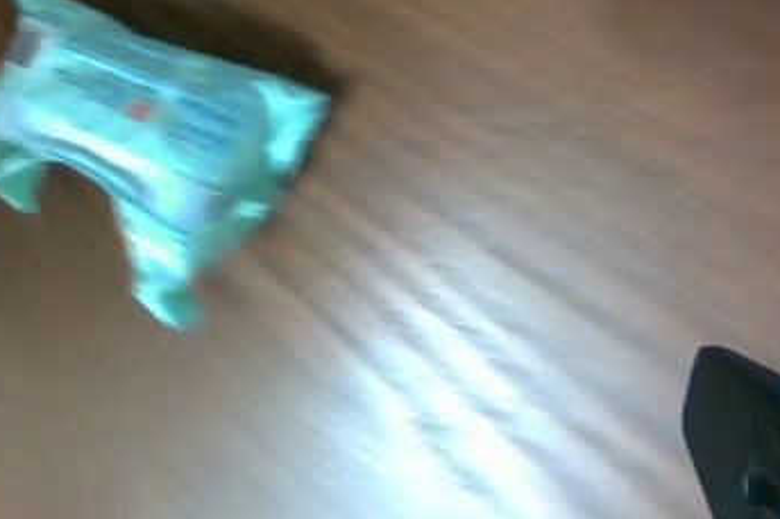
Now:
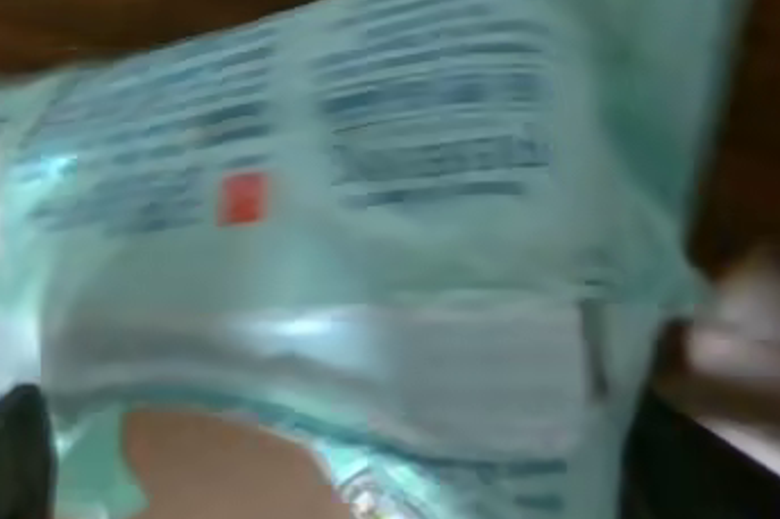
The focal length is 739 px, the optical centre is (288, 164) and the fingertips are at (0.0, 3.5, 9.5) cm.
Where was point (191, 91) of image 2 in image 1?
[141, 63]
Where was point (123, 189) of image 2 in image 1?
[100, 83]
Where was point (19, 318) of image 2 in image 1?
[30, 108]
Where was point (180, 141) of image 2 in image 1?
[128, 78]
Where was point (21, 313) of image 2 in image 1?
[32, 106]
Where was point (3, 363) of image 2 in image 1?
[15, 123]
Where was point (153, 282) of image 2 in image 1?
[92, 122]
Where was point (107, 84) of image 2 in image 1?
[114, 38]
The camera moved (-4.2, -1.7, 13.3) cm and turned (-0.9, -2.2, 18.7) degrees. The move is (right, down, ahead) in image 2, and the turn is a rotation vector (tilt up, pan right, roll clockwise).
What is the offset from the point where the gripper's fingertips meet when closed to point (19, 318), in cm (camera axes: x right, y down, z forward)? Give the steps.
Same point in image 1: (30, 108)
Lens distortion: small
Corrected for the turn = (30, 108) rotated by (0.9, 2.2, -18.7) degrees = (55, 177)
Parallax in y = 177 - 318 = -141 px
Pixels from centre = 177 - 164 = 13 px
Depth = (focal length * move down - pixels from centre * move ahead) / parallax = (739 * (-1.7) - 13 * 13.3) / (-141) = (-1256.3 - 172.9) / (-141) = -1429.2 / (-141) = 10.1 cm
Right of the camera = (x - centre x) * depth / focal length = (19 - 288) * 10.1 / 739 = -3.7 cm
Down from the camera = (y - centre y) * depth / focal length = (318 - 164) * 10.1 / 739 = 2.1 cm
From the fingertips = (right, down, depth) - fingertips = (-3.7, 2.1, 10.1) - (0.0, 3.5, 9.5) = (-3.7, -1.4, 0.6) cm
If I closed now, would that point be between the fingertips? maybe
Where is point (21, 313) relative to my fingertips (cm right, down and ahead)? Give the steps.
Same point in image 1: (32, 106)
Lens distortion: small
Corrected for the turn = (32, 106) rotated by (0.9, 2.2, -18.7) degrees = (56, 175)
Parallax in y = 175 - 313 = -138 px
Pixels from centre = 175 - 164 = 11 px
Depth = (focal length * move down - pixels from centre * move ahead) / parallax = (739 * (-1.7) - 11 * 13.3) / (-138) = (-1256.3 - 146.3) / (-138) = -1402.6 / (-138) = 10.2 cm
Right of the camera = (x - centre x) * depth / focal length = (21 - 288) * 10.2 / 739 = -3.7 cm
Down from the camera = (y - centre y) * depth / focal length = (313 - 164) * 10.2 / 739 = 2.1 cm
From the fingertips = (right, down, depth) - fingertips = (-3.7, 2.1, 10.2) - (0.0, 3.5, 9.5) = (-3.7, -1.4, 0.7) cm
If I closed now, would that point be between the fingertips? maybe
